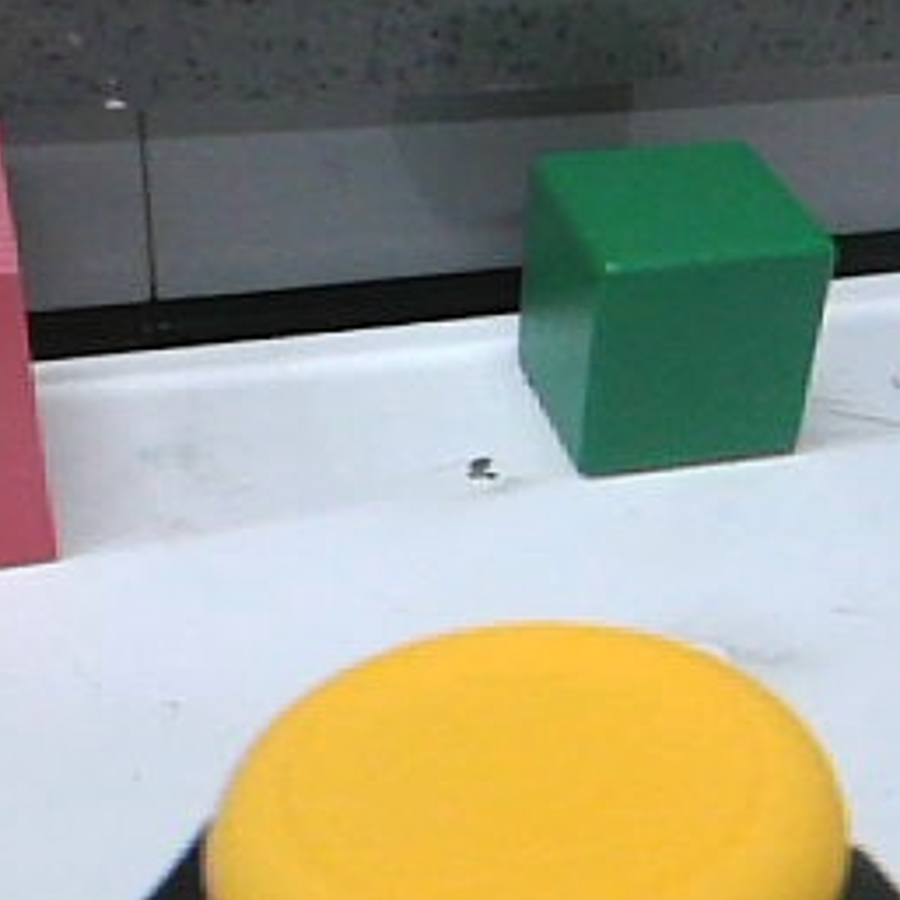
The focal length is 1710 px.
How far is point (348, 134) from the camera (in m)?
0.360
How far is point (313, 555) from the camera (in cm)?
32.4
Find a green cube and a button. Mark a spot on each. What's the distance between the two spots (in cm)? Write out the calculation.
Green cube: pixel (677, 264), depth ≈ 32.4 cm
Button: pixel (523, 849), depth ≈ 9.6 cm
Difference across the image ≈ 7.7 cm
Depth difference = 32.4 − 9.6 = 22.8 cm
Straight-line distance = √(difference across the image² + depth difference²) = √(7.7² + 22.8²) = 24.1 cm
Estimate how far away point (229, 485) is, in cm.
33.9
